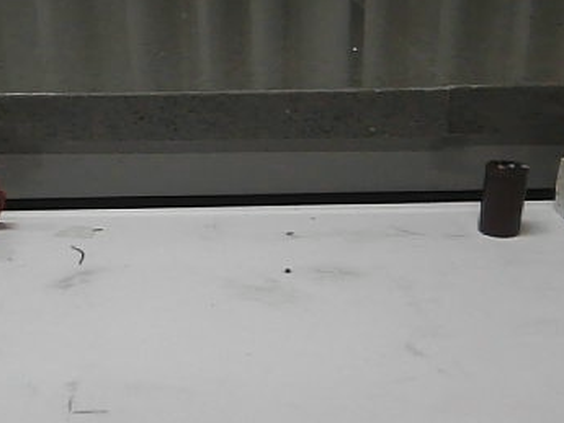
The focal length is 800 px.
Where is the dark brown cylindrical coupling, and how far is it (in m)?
(502, 200), 0.578 m
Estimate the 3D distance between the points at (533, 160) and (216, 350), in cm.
35.0
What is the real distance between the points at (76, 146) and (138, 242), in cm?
10.7
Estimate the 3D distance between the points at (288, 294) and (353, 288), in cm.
4.3
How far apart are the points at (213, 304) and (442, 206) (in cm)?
24.1
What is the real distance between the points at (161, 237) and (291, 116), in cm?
13.8
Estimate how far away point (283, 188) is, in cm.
66.8
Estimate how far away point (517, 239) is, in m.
0.589
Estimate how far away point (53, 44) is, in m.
1.244
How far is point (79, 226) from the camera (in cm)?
62.8
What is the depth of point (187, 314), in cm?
49.8
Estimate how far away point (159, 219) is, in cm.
63.8
